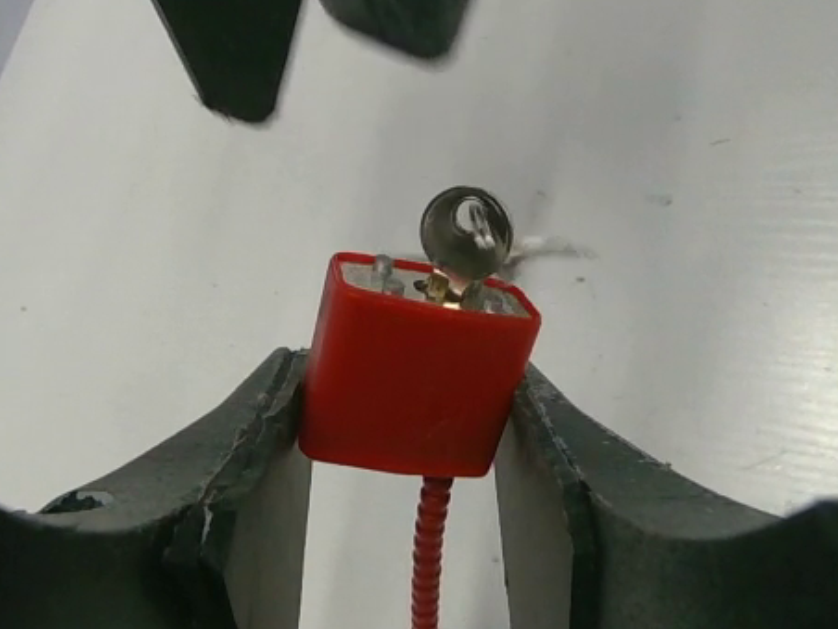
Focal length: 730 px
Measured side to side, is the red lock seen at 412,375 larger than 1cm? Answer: Yes.
